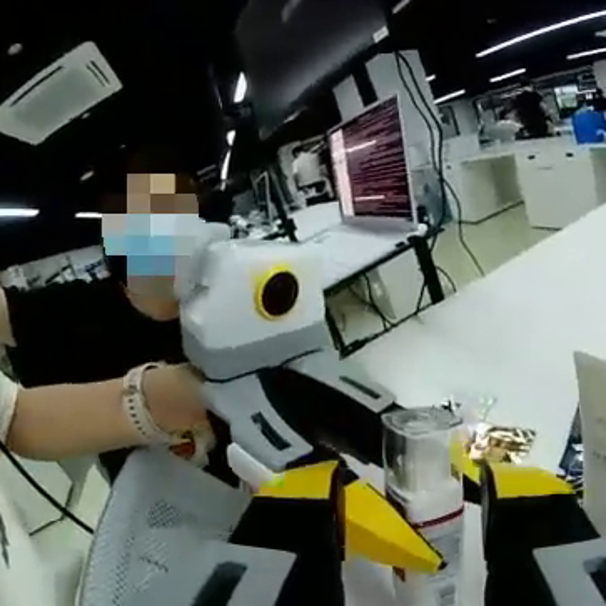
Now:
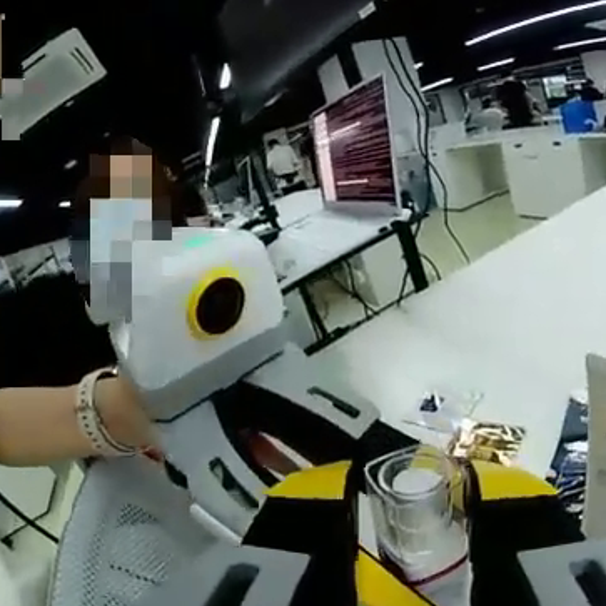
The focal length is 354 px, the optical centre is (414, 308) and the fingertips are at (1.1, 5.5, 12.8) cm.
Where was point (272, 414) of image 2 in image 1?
[308, 395]
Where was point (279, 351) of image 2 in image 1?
[315, 348]
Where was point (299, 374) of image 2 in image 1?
[332, 366]
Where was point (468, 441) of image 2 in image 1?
[482, 443]
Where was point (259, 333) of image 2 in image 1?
[307, 324]
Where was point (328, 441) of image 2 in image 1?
[352, 416]
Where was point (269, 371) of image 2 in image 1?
[307, 361]
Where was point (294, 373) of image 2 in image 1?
[328, 364]
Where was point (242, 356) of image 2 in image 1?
[290, 342]
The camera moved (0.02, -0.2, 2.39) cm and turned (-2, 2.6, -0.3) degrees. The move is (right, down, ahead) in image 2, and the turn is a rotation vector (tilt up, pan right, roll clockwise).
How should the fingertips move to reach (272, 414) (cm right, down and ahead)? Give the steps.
Match in image 1: (308, 395)
Lens distortion: too large to triangulate
Depth by eye ~ 14.6 cm
Right of the camera ~ -6.4 cm
Down from the camera ~ 4.8 cm
From the fingertips = (right, down, depth) - fingertips = (-6.4, 4.8, 14.6) - (1.1, 5.5, 12.8) = (-7.5, -0.7, 1.8) cm
Between the fingers? no
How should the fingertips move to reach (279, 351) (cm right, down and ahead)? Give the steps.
Match in image 1: (315, 348)
Lens distortion: too large to triangulate
Depth by eye ~ 15.8 cm
Right of the camera ~ -6.4 cm
Down from the camera ~ 2.1 cm
From the fingertips = (right, down, depth) - fingertips = (-6.4, 2.1, 15.8) - (1.1, 5.5, 12.8) = (-7.5, -3.4, 3.0) cm
Between the fingers? no
